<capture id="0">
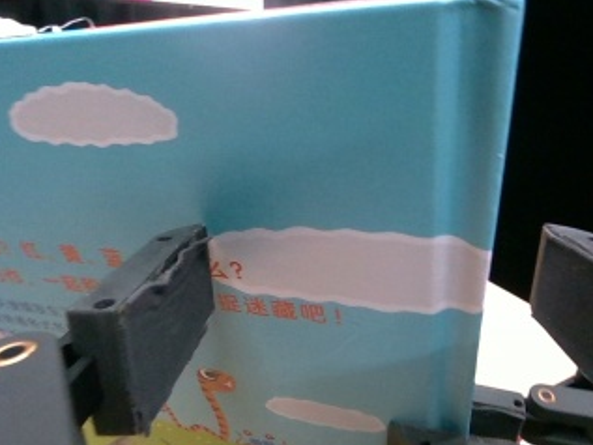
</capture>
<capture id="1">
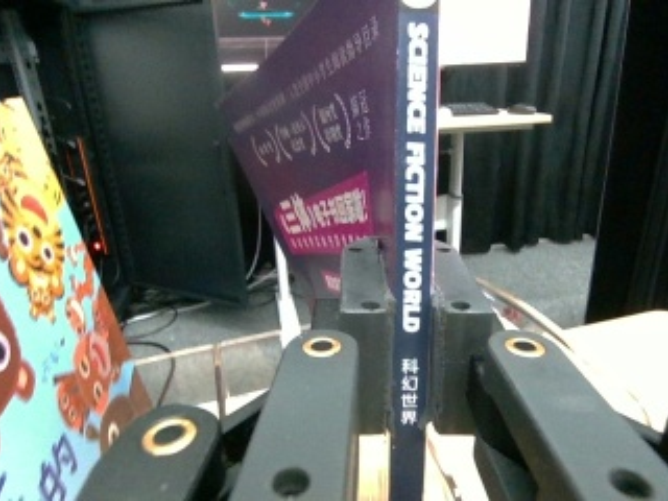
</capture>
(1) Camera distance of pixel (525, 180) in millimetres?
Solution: About 2178 millimetres
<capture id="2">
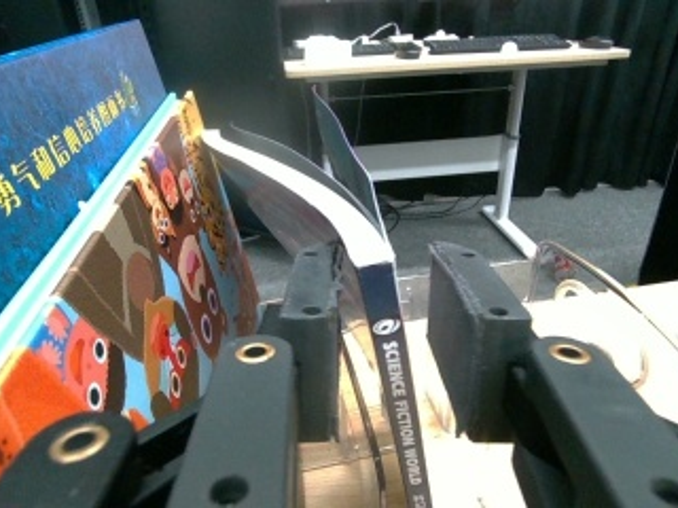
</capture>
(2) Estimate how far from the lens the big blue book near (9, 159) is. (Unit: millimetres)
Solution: About 95 millimetres
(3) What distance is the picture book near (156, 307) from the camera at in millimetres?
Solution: About 131 millimetres
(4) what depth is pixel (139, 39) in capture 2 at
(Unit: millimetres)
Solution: About 200 millimetres
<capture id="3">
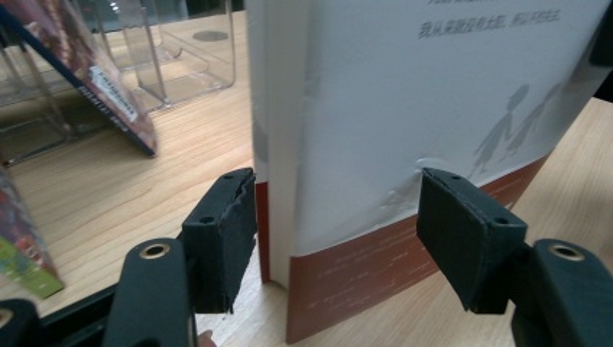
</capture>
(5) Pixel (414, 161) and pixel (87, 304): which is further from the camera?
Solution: Pixel (414, 161)
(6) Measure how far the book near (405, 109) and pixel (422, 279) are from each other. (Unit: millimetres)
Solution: About 124 millimetres
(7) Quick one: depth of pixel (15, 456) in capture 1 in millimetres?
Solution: About 135 millimetres
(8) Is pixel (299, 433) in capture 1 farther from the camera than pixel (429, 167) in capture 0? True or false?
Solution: False
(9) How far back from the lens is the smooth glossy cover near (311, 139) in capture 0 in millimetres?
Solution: About 91 millimetres
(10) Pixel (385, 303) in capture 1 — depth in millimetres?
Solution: About 83 millimetres
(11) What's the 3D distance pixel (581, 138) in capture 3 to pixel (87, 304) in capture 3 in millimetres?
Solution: About 406 millimetres
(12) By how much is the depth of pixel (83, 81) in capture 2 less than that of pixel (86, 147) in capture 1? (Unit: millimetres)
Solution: 1500 millimetres
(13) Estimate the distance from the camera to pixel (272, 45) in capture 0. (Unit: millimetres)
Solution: About 90 millimetres
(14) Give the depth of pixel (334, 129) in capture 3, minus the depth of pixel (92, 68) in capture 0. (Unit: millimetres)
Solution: -30 millimetres
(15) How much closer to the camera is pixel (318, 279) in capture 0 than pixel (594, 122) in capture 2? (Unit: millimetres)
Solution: 1995 millimetres
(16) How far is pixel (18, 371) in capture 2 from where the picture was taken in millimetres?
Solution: About 72 millimetres
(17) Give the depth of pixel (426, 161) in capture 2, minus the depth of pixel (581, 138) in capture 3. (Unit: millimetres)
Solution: 1530 millimetres
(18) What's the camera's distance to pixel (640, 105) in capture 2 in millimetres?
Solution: About 2098 millimetres
